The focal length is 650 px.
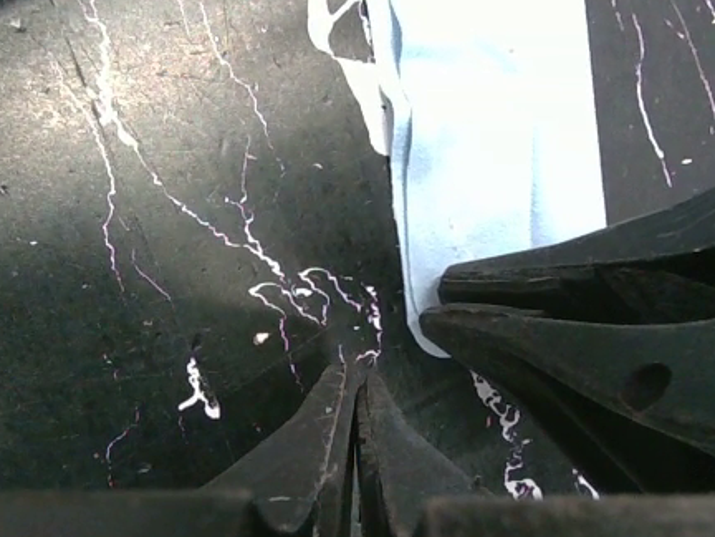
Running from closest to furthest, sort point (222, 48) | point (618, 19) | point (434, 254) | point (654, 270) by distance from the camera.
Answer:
point (654, 270), point (222, 48), point (434, 254), point (618, 19)

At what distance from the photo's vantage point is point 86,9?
13.9 cm

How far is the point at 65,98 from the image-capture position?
0.453ft

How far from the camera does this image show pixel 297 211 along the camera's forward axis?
160 millimetres

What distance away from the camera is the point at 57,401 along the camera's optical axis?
14.2 centimetres

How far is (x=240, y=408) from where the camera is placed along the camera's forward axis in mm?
159

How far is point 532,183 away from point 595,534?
0.537 ft

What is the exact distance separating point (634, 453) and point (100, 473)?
11.5 cm

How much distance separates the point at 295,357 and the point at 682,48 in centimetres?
15.7

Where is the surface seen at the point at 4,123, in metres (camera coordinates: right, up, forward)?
(-0.072, 0.030, 0.134)

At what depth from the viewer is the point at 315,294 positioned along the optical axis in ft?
0.539

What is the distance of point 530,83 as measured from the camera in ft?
0.604

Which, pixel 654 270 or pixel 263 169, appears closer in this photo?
pixel 654 270

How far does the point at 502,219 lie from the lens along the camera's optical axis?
7.21 inches

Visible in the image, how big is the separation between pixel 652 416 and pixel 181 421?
0.344 feet

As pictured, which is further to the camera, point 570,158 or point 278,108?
point 570,158

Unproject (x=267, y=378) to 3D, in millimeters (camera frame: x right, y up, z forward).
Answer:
(-22, -27, 161)

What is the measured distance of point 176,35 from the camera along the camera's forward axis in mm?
146

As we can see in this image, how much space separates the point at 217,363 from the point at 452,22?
10.6 centimetres

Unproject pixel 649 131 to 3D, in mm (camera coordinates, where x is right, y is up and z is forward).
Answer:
(92, 43, 205)

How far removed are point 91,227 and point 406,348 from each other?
8.5cm

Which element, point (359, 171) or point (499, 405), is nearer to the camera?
point (359, 171)

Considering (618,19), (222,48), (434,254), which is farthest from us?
(618,19)
